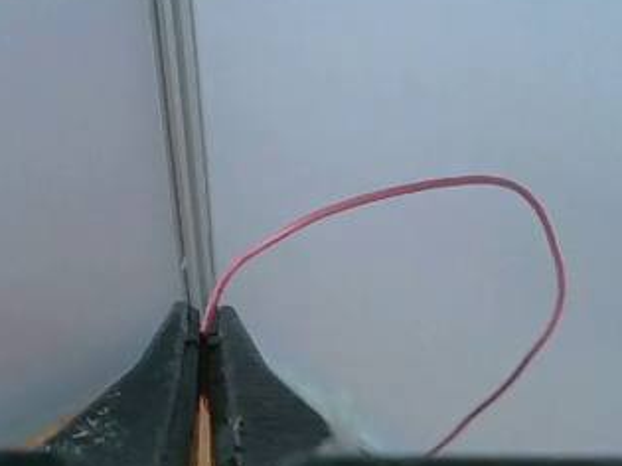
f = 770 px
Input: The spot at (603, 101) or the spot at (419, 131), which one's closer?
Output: spot at (603, 101)
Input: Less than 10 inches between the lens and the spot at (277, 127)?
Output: no
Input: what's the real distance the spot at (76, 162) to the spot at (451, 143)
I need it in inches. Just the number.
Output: 15
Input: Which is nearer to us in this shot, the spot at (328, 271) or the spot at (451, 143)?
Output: spot at (451, 143)
